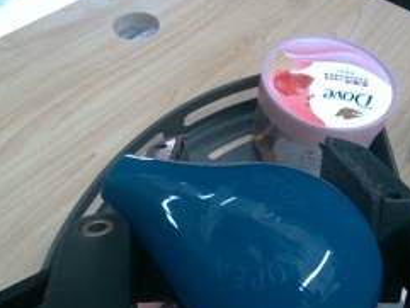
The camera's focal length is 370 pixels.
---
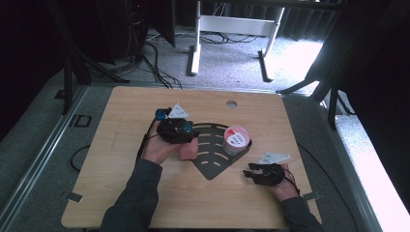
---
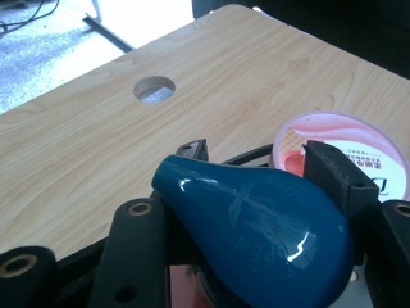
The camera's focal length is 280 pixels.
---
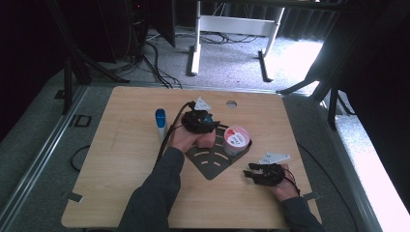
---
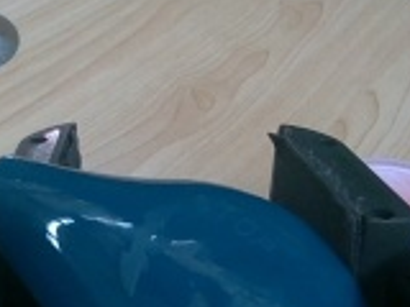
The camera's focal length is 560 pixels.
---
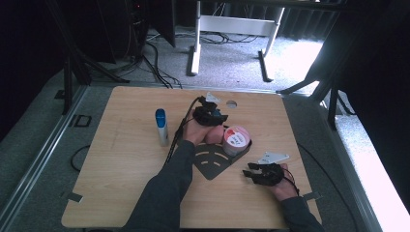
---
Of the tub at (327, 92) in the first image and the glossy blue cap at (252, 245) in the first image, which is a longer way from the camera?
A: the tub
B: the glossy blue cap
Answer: A
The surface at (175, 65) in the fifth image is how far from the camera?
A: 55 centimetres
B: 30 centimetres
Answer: B
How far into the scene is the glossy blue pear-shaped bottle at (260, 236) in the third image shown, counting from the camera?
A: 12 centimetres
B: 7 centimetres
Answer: B
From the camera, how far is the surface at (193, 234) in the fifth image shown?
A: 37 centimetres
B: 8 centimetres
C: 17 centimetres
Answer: B
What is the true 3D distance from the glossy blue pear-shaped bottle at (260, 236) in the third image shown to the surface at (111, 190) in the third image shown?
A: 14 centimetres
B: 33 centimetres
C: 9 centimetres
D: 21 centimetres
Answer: D
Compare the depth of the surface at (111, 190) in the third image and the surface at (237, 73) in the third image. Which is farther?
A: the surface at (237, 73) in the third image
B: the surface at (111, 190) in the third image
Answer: A
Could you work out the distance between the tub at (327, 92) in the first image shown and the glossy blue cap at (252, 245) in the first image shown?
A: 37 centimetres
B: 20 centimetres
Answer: B
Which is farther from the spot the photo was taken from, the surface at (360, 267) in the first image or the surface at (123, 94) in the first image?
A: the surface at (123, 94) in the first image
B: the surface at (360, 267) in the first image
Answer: A
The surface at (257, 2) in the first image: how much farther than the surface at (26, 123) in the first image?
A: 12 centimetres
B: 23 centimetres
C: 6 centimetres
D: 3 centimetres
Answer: A
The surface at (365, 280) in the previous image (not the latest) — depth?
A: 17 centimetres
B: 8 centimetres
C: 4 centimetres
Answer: B
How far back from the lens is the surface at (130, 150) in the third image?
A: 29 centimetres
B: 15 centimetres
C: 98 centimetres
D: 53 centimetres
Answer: A
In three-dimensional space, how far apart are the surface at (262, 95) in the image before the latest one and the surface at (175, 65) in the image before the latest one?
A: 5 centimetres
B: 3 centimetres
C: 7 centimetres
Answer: A
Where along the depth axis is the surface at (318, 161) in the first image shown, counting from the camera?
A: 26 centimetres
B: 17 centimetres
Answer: A
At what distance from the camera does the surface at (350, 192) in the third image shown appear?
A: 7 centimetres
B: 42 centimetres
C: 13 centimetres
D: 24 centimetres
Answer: A
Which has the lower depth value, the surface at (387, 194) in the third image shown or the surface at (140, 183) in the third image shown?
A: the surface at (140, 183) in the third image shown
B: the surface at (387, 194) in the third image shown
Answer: B
